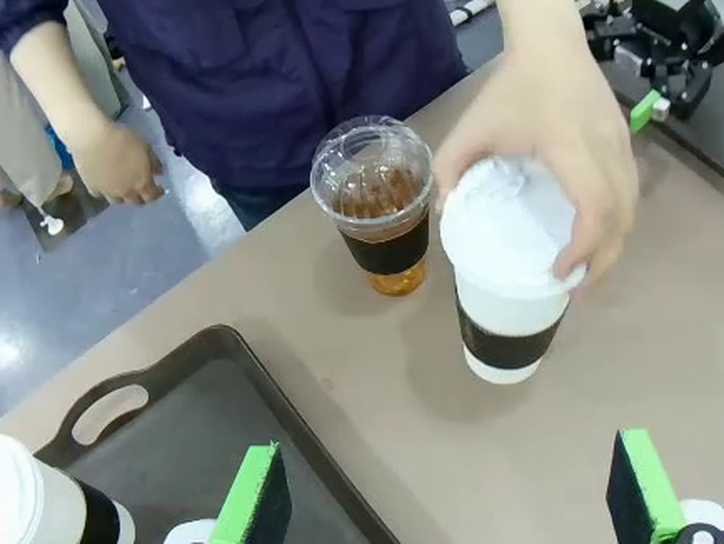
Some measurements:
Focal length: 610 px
- camera to the spot at pixel (327, 536) distance pls
Report lengths in metres. Roughly is fine.
= 0.45
- Would you say the spot at pixel (553, 94) or the spot at pixel (639, 12) is farther from the camera?
= spot at pixel (639, 12)
- Of the spot at pixel (553, 219) and the spot at pixel (184, 362), is the latter farther from the camera? Return a boolean.
= True
